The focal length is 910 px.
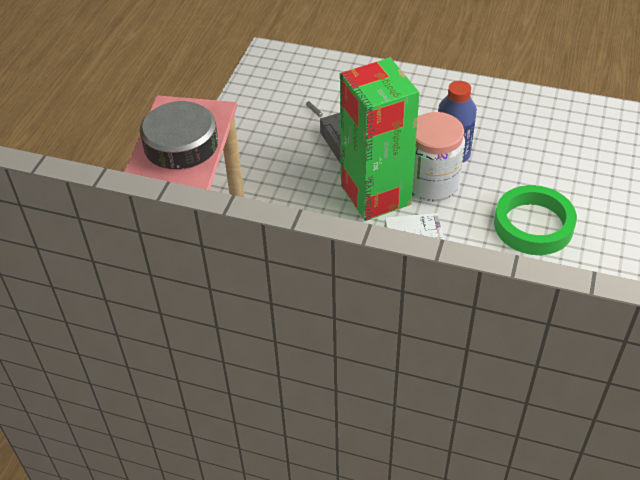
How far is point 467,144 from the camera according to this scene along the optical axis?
123.8cm

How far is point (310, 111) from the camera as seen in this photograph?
1.342m

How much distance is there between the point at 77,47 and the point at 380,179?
202.1cm

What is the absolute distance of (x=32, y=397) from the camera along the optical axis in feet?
2.930

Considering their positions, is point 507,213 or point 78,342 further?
point 507,213

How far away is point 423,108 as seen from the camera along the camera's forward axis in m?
1.340

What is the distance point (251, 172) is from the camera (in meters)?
1.259

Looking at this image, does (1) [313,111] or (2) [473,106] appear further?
(1) [313,111]

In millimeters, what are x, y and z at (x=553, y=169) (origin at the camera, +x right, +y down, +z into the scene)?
(322, -97, 1248)

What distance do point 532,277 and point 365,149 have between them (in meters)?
0.566

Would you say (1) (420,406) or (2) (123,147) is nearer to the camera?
(1) (420,406)

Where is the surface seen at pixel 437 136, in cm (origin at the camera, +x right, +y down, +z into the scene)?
(14.9, -13.1, 114.8)

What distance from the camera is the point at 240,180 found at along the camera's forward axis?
1157 millimetres

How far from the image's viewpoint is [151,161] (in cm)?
101.2

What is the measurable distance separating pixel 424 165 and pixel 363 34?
183.3cm

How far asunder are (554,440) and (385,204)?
55.9 cm

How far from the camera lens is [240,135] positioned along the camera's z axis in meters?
1.310
